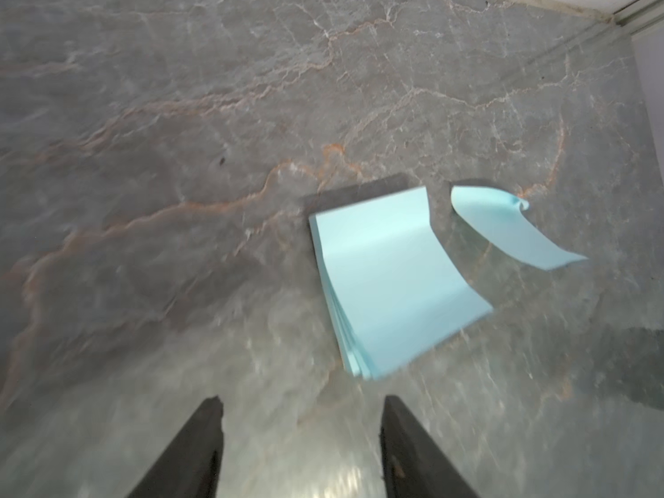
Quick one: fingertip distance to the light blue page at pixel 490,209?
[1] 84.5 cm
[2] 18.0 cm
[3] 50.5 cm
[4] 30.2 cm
2
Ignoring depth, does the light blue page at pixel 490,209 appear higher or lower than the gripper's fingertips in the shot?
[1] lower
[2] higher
2
